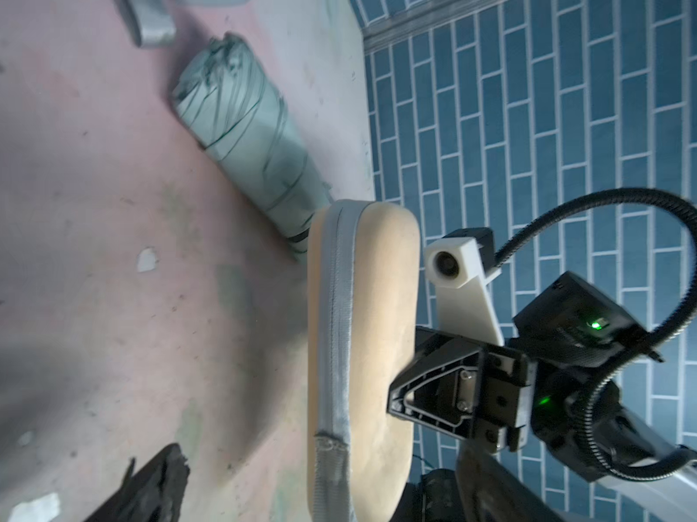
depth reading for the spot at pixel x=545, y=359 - 247 millimetres
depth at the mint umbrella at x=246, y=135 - 162 millimetres
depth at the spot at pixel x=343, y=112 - 447 millimetres
